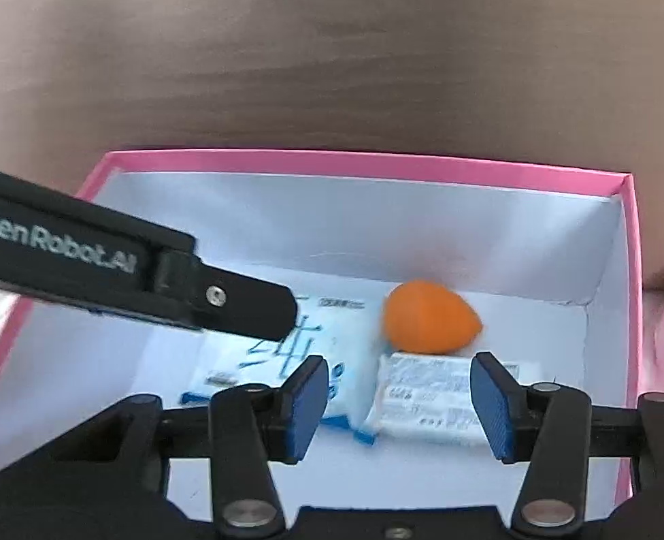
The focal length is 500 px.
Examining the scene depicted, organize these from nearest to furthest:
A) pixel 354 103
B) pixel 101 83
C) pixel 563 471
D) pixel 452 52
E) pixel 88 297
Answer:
pixel 563 471 < pixel 88 297 < pixel 452 52 < pixel 354 103 < pixel 101 83

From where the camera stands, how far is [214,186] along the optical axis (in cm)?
27.7

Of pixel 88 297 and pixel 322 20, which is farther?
pixel 322 20

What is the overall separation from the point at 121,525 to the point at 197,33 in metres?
0.24

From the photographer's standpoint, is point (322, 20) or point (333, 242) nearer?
point (322, 20)

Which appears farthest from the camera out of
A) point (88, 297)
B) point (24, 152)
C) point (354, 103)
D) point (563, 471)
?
point (24, 152)

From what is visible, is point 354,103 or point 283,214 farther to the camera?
point 283,214

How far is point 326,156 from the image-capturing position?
228 mm

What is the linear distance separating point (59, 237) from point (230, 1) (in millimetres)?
173

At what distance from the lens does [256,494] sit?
0.07 m

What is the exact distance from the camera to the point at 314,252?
0.30 metres

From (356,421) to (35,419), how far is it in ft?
0.60

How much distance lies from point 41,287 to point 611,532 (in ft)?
0.33

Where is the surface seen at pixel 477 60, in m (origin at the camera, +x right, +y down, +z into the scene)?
(0.054, -0.080, 0.176)

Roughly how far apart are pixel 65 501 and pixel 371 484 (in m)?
0.21

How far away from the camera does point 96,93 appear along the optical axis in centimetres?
28.5

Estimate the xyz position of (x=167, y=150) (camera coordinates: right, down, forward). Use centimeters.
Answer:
(-9.3, -6.4, 26.5)

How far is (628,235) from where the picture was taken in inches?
6.56

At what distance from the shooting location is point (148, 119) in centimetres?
27.3

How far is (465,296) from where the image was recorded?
0.934 ft

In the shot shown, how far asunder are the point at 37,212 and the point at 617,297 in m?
0.20

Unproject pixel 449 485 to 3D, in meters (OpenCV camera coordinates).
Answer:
(0.055, 0.107, 0.230)

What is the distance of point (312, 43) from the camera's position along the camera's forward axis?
0.667 feet
